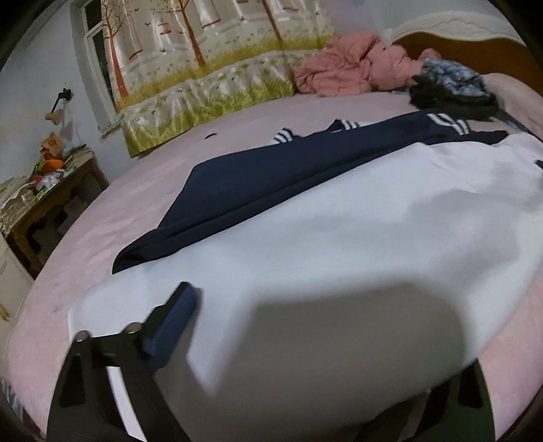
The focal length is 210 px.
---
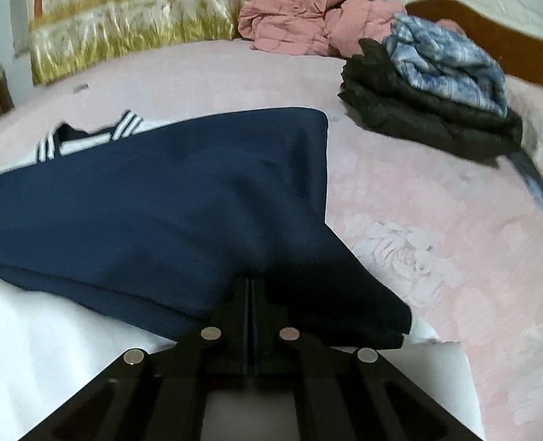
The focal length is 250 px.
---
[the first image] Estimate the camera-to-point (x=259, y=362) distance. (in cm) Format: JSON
{"estimate_cm": 7.5}

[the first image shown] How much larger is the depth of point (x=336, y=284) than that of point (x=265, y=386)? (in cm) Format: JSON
{"estimate_cm": 2.6}

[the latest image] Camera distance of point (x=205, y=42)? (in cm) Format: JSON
{"estimate_cm": 87.9}

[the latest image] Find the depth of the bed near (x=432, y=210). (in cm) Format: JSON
{"estimate_cm": 18.6}

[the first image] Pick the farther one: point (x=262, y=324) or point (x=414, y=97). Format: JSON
{"estimate": "point (x=414, y=97)"}

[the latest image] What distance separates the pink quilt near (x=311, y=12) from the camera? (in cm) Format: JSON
{"estimate_cm": 68.0}

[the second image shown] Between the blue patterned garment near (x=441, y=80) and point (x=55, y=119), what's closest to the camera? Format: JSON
{"estimate": "blue patterned garment near (x=441, y=80)"}

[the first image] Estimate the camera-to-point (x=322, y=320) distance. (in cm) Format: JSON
{"estimate_cm": 8.2}

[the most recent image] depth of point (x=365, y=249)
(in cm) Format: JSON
{"estimate_cm": 15.3}

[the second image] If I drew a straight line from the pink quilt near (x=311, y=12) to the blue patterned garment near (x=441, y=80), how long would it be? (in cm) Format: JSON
{"estimate_cm": 74.5}

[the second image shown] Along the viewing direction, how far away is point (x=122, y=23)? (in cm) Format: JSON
{"estimate_cm": 77.5}

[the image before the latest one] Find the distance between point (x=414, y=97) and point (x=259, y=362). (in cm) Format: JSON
{"estimate_cm": 72.5}

